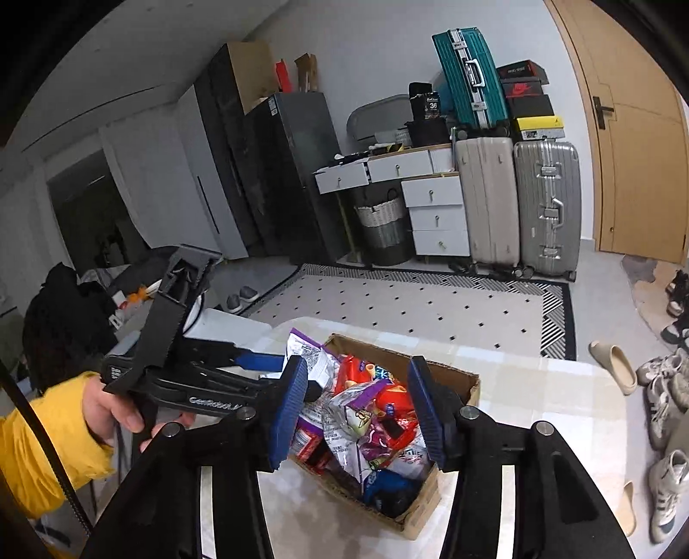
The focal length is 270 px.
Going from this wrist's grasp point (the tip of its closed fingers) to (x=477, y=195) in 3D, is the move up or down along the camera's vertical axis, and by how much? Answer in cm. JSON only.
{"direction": "up", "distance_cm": 59.8}

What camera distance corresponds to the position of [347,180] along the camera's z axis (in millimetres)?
1701

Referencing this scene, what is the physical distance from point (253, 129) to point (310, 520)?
2533 mm

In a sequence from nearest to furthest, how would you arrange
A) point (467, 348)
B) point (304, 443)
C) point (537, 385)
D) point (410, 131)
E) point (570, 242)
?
1. point (304, 443)
2. point (537, 385)
3. point (467, 348)
4. point (570, 242)
5. point (410, 131)

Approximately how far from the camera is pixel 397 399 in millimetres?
236

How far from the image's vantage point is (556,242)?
112.0 cm

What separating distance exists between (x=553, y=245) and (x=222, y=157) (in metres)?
3.121

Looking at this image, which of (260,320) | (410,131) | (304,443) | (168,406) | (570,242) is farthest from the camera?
(260,320)

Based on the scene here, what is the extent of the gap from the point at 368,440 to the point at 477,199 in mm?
1456

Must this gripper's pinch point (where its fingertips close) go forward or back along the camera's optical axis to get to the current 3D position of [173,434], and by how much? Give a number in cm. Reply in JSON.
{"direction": "back", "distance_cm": 6.6}

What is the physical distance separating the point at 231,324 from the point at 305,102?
1906mm

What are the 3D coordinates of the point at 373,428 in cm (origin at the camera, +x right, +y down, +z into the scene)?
(1.7, 11.7, 21.1)

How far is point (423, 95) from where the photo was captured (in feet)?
3.793

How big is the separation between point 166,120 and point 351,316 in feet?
11.855

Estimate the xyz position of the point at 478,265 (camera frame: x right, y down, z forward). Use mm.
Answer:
(793, -193, 1558)

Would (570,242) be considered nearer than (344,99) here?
Yes

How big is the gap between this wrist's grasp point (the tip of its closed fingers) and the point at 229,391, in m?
0.076

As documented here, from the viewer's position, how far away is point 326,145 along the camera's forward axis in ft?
6.499

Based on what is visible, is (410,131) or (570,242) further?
(410,131)

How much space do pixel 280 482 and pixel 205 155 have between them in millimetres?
3417

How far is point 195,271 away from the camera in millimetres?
129

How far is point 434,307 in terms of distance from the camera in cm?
136.3

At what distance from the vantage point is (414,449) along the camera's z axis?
0.214 metres

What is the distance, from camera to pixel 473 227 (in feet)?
4.660

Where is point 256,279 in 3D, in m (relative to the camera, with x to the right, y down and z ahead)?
(-0.958, -0.154, 2.423)

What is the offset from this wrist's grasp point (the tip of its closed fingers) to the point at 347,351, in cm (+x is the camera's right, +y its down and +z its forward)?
(-1.1, 3.6, 20.7)

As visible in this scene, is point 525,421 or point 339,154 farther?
point 339,154
